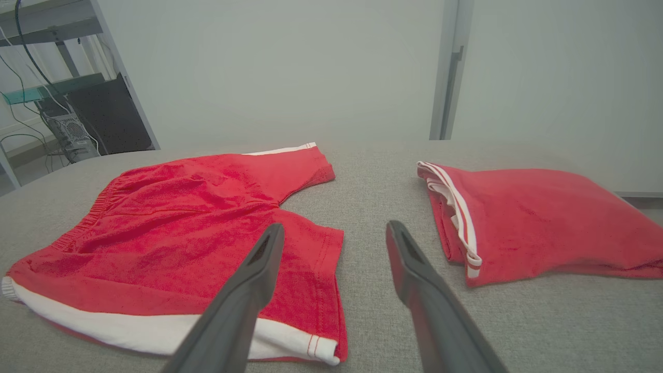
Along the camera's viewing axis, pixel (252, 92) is 792 millimeters out.
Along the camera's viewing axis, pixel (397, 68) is 700 millimeters out.
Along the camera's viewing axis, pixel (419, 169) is 325 millimeters out.
